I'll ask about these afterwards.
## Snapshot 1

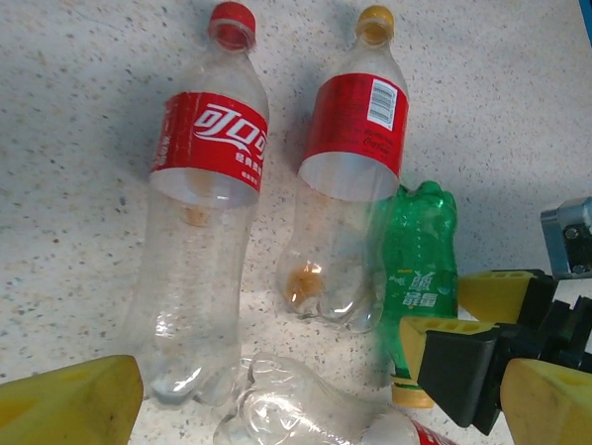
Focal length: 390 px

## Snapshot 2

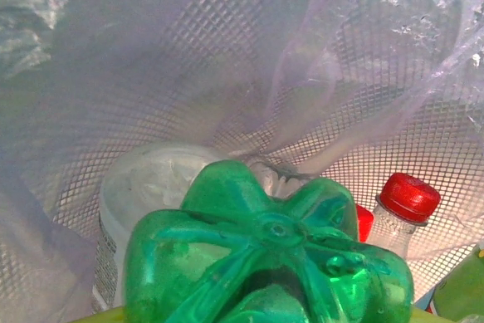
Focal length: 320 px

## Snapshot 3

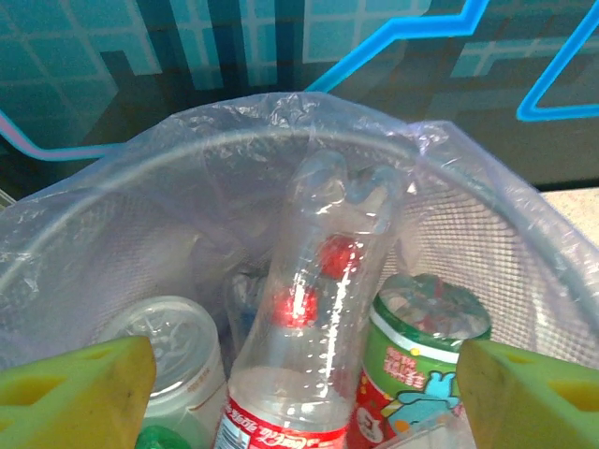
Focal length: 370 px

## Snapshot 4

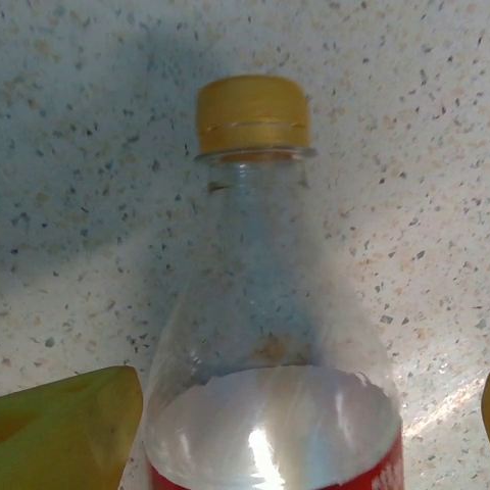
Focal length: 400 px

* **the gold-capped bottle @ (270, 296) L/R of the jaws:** Left
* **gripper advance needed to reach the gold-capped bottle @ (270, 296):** 5cm
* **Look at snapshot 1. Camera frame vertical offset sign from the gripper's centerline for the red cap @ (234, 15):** Up
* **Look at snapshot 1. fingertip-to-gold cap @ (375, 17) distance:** 30cm
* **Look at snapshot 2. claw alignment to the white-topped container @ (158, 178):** 4cm left / 2cm up
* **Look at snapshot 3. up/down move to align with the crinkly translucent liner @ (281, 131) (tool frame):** 3cm up
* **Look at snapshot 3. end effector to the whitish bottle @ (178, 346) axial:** 8cm
